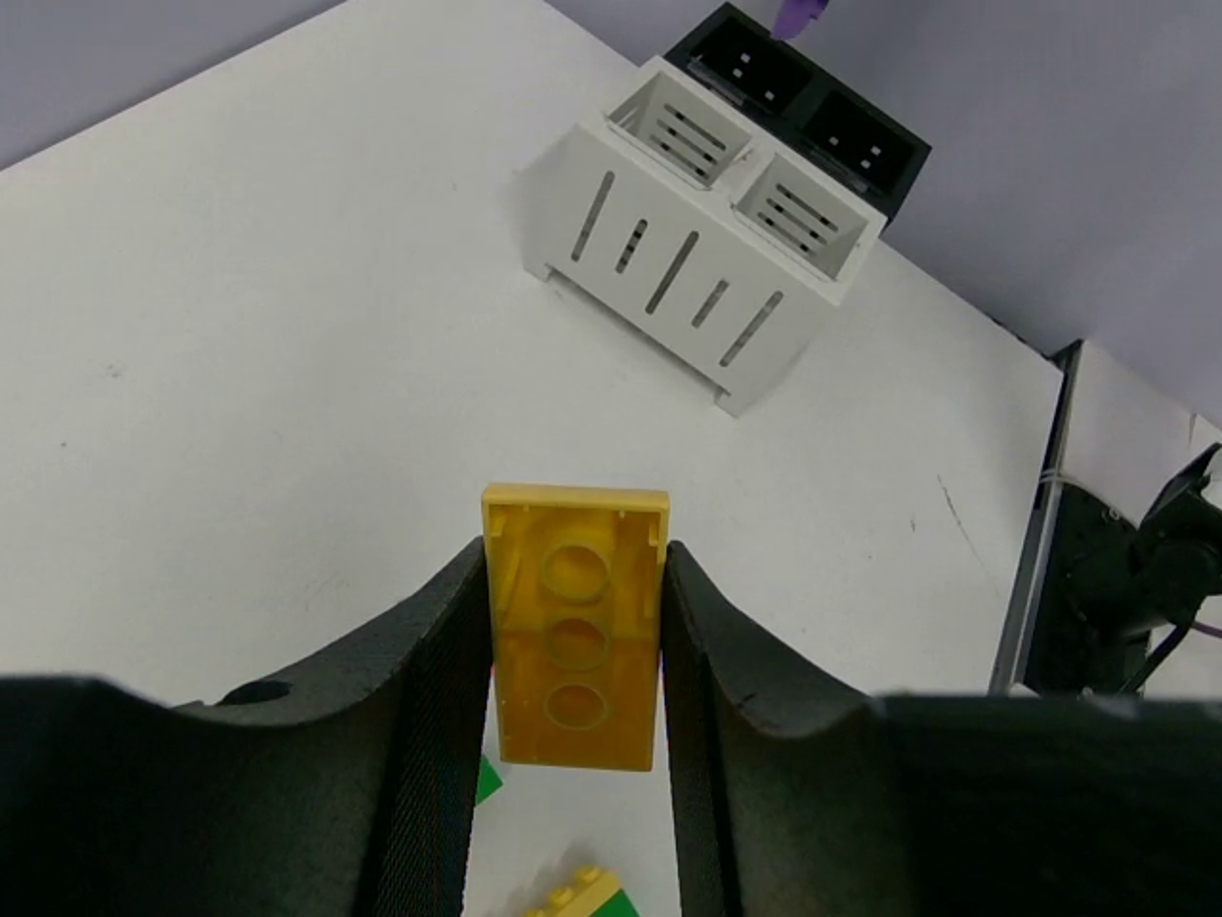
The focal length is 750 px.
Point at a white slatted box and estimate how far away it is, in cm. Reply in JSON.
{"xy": [684, 218], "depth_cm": 44.1}
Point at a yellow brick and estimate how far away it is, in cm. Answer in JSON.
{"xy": [575, 553], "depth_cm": 13.1}
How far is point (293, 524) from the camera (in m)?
0.402
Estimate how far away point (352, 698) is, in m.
0.072
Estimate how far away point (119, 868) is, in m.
0.040
